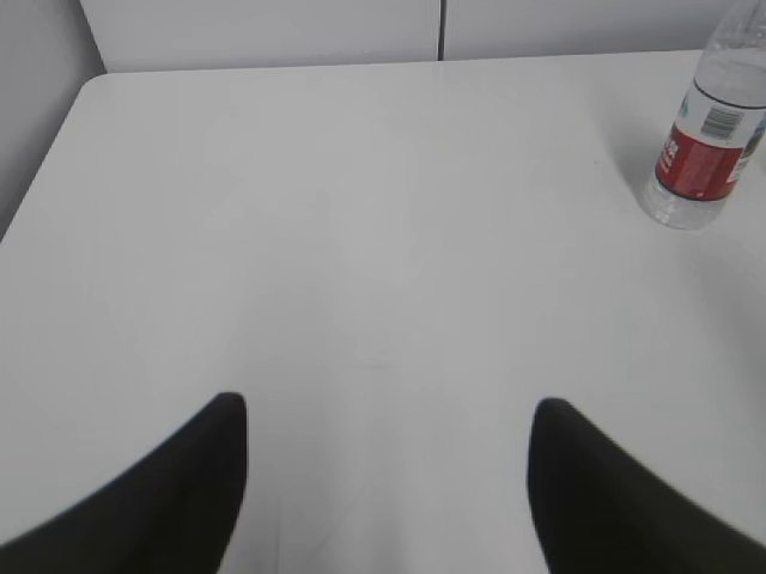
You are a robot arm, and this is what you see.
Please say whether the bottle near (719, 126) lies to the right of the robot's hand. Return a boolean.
True
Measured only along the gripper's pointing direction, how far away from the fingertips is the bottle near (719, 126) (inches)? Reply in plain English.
The along-axis distance from the fingertips to the bottle near (719, 126) works out to 13.0 in.
